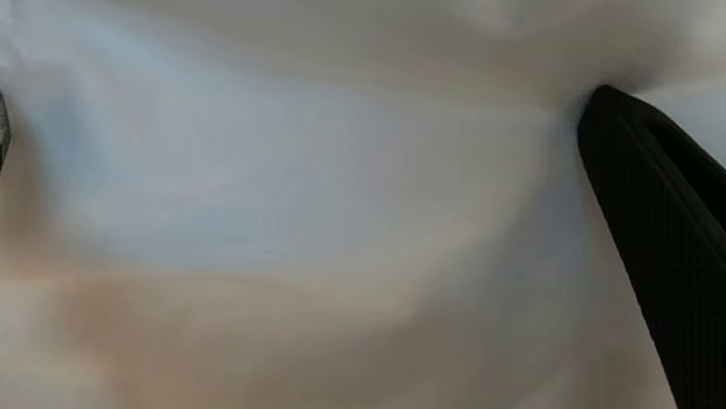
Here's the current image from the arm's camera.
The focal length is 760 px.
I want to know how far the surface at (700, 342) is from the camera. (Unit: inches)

4.2

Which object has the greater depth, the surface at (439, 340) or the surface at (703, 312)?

surface at (439, 340)

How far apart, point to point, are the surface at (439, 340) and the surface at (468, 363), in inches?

0.3

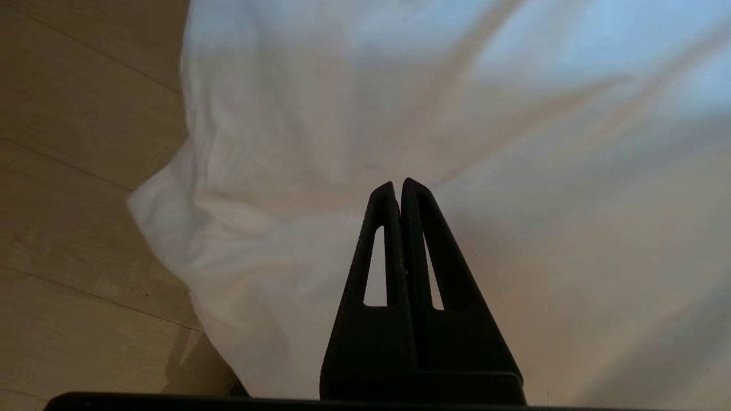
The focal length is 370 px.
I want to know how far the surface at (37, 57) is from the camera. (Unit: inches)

22.3

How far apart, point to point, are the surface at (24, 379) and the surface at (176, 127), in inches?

20.7

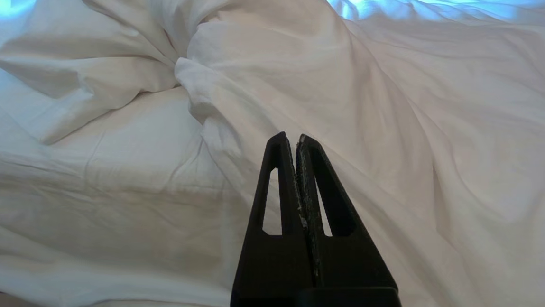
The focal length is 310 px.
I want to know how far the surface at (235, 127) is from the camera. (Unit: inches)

8.8

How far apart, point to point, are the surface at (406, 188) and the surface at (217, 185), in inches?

7.5

